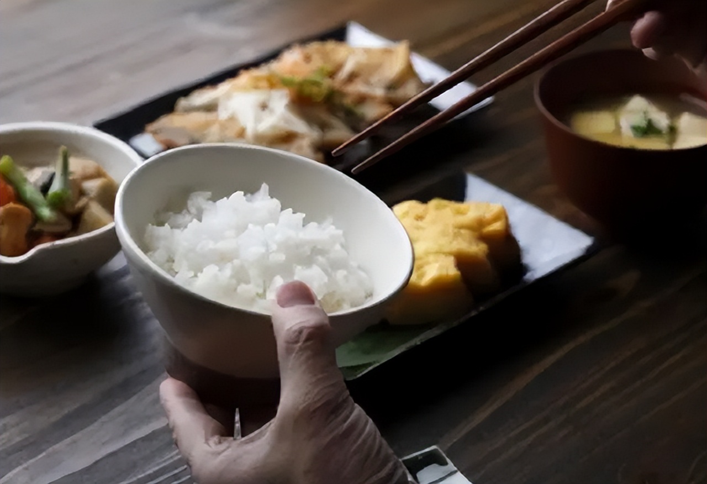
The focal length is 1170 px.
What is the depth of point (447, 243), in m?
0.575
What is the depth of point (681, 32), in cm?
59.9
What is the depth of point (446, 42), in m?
0.824
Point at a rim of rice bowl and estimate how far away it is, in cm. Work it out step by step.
Position in the image: (204, 298)
Opposite edges: (116, 209), (411, 251)
Span in the image = sqrt((411 - 116)^2 + (251 - 209)^2) = 298 px
Physical span: about 11.3 cm
Depth = focal length * physical span / span in the image = 1170 * 11.3 / 298 = 44.4 cm
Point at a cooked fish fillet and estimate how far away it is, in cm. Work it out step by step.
Position in the image: (296, 100)
Opposite edges: (148, 131), (415, 72)
Span in the image = sqrt((415 - 148)^2 + (131 - 72)^2) = 273 px
Physical span: about 16.2 cm
Depth = focal length * physical span / span in the image = 1170 * 16.2 / 273 = 69.4 cm
